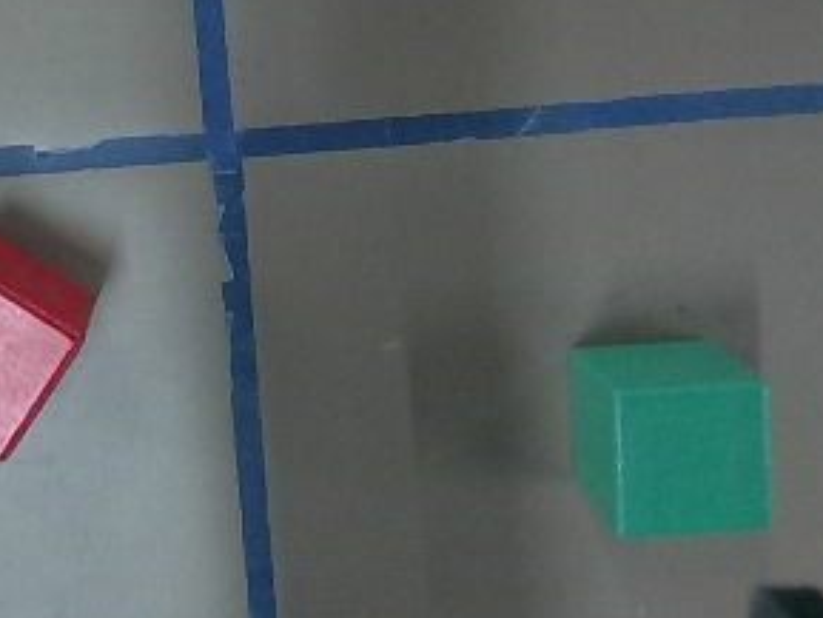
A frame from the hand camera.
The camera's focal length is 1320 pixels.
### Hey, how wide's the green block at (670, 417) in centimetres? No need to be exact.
about 6 cm

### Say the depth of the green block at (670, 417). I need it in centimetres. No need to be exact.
about 41 cm

